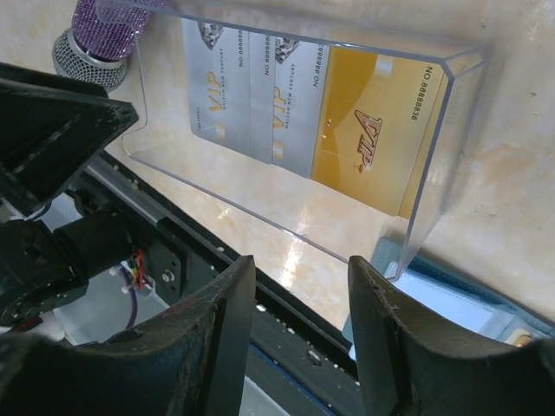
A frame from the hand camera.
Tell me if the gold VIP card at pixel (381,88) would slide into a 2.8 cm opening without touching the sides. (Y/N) N
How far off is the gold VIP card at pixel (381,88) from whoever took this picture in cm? 18.1 cm
